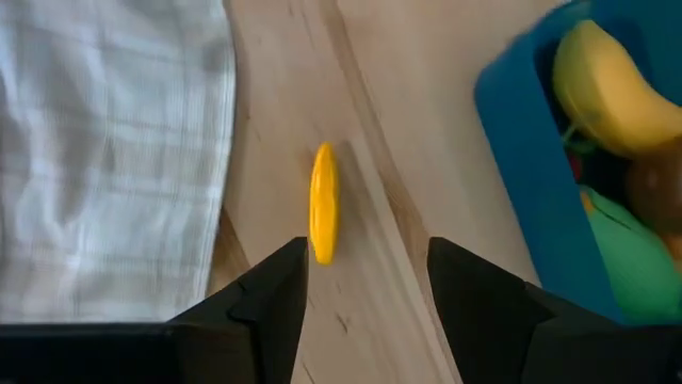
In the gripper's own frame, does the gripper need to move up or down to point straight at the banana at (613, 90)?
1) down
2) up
2

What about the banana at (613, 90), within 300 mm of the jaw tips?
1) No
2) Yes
2

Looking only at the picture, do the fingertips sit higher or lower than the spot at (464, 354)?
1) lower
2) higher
2

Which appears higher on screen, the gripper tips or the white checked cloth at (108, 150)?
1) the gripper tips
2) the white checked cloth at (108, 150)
2

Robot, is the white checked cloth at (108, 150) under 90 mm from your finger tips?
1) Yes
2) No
2

